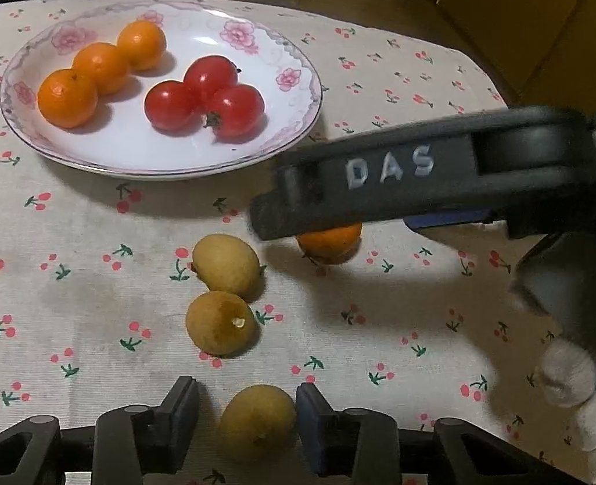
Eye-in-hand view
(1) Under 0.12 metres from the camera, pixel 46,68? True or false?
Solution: false
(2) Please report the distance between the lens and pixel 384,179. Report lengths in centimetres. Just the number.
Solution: 11.3
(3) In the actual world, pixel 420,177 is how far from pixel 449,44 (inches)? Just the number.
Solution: 43.1
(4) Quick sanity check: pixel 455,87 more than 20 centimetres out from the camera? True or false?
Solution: true
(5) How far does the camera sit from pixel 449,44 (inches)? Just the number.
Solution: 39.6
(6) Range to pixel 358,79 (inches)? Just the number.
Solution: 13.1
